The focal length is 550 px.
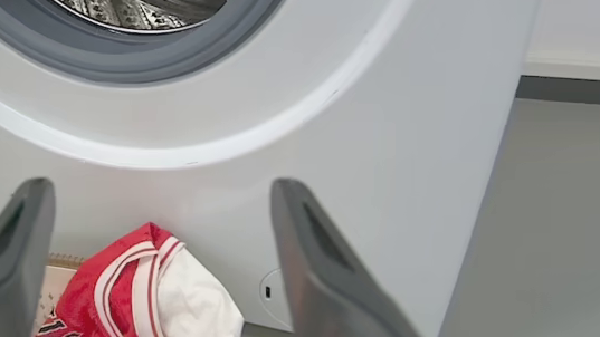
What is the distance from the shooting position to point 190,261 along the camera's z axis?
0.51m

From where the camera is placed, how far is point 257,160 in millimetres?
469

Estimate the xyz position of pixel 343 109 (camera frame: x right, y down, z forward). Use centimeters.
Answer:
(2.9, -4.4, 43.0)

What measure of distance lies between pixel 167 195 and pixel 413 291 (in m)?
0.24

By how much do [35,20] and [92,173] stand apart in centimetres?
15.4

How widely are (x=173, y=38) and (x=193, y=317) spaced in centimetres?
24.4

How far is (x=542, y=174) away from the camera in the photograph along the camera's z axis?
90.6 centimetres

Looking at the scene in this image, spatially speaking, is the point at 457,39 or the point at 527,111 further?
the point at 527,111

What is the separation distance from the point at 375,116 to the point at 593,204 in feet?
1.79

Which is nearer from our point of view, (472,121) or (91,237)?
(472,121)

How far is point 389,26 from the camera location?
39.2 cm

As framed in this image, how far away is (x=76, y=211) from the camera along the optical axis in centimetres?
54.7

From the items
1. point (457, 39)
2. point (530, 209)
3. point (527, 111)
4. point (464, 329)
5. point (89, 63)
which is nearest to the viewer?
point (457, 39)

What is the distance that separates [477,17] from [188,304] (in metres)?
0.32

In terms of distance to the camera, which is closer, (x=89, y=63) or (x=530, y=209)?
(x=89, y=63)

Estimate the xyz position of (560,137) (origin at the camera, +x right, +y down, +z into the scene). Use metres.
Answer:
(0.390, -0.049, 0.981)

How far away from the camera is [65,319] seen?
52.5 cm

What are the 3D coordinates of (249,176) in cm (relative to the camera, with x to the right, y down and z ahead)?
(-4.4, 0.7, 48.4)

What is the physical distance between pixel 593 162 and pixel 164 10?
66.1cm

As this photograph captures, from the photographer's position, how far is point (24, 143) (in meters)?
0.50

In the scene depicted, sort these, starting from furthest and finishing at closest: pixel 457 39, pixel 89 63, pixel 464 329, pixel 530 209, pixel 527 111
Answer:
pixel 527 111 > pixel 530 209 > pixel 464 329 > pixel 89 63 > pixel 457 39

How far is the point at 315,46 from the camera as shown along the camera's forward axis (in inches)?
16.58

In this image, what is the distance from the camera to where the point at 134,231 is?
0.51 m
